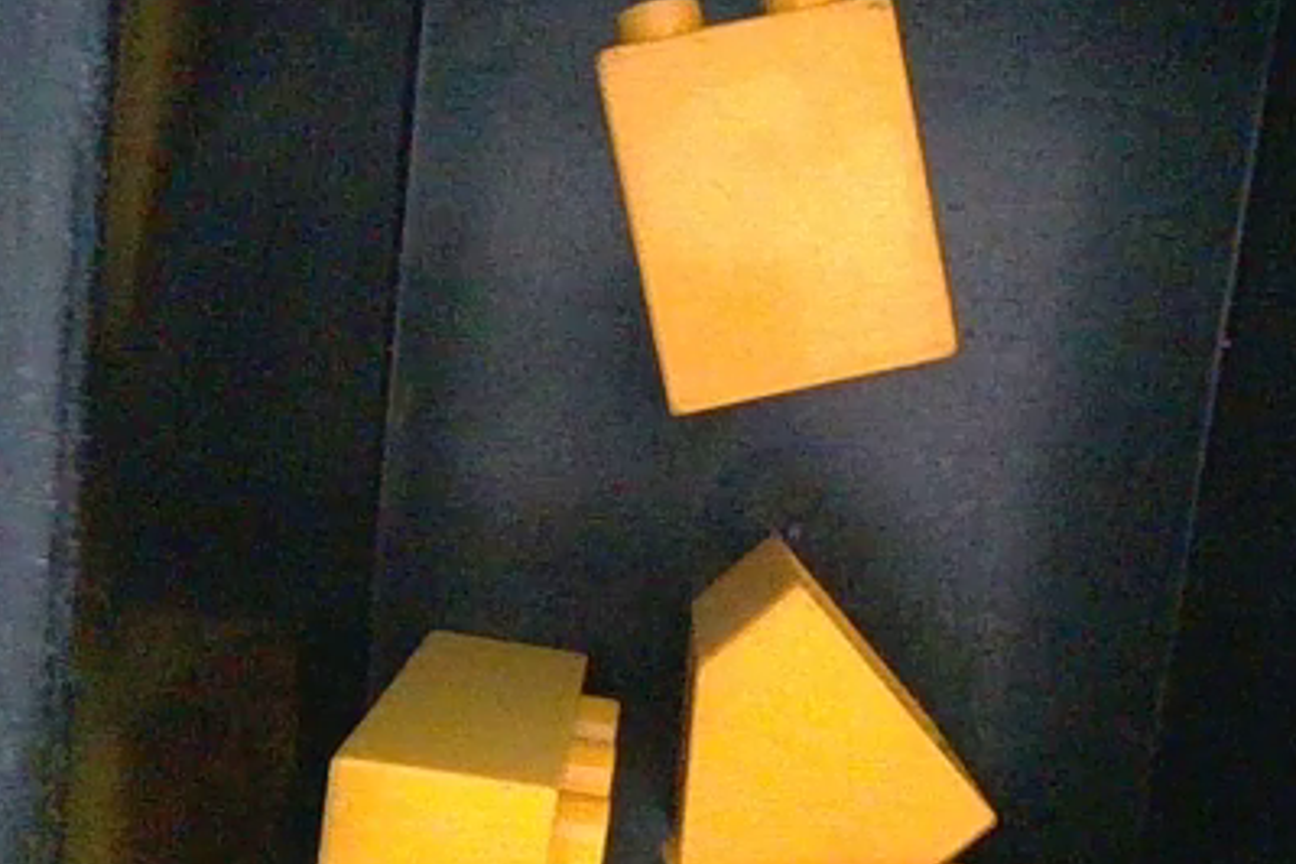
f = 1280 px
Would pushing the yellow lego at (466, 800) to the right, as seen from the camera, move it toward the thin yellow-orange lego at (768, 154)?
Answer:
Yes
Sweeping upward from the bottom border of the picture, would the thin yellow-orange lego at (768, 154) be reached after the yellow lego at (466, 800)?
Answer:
Yes
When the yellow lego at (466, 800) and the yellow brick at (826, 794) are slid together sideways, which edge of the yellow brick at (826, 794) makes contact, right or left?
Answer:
Left
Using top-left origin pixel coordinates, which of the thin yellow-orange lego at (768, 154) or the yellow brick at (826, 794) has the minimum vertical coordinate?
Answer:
The thin yellow-orange lego
